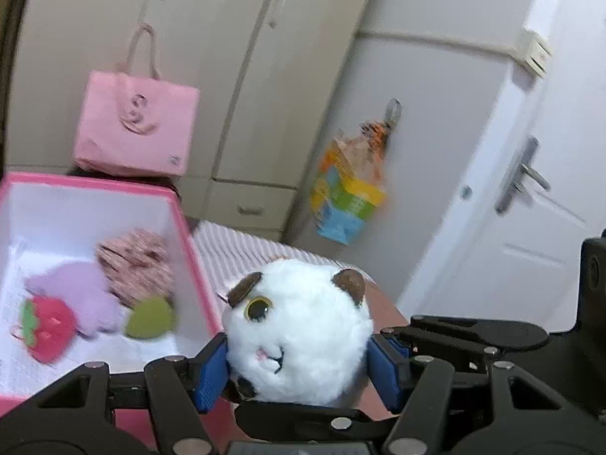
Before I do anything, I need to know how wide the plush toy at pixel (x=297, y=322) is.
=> Approx. 2.3in
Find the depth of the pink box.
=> Approx. 13.7in
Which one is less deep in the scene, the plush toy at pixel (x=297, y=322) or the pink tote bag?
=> The plush toy
